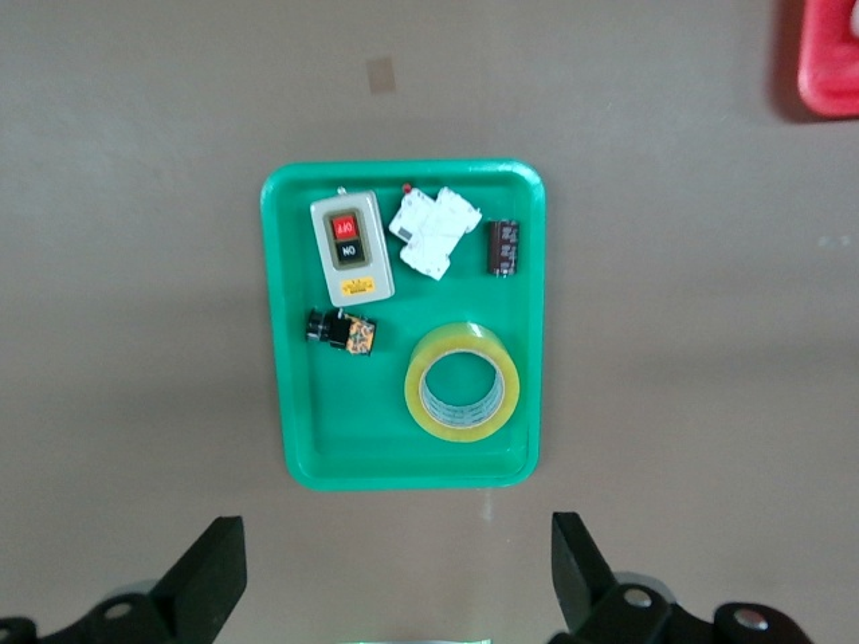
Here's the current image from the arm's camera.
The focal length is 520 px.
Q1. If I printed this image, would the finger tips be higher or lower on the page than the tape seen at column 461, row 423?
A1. The finger tips are lower in the image.

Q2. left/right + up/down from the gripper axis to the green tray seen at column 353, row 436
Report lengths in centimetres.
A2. Move 7.8 centimetres to the left and 9.1 centimetres down.

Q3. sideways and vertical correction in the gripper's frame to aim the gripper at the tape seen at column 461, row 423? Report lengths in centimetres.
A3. Aligning the claw with the tape seen at column 461, row 423 in gripper coordinates takes 3.7 centimetres to the right and 6.4 centimetres down.

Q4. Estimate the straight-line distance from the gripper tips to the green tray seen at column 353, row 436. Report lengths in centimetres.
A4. I'd put it at 41.2 centimetres.

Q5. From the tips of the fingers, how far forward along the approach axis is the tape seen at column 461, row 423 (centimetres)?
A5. That'd be 35.1 centimetres.

